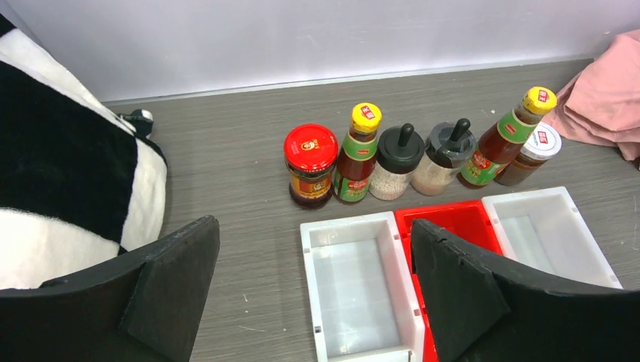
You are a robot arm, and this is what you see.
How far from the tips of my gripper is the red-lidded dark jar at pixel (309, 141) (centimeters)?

It measures 25.4 centimeters.

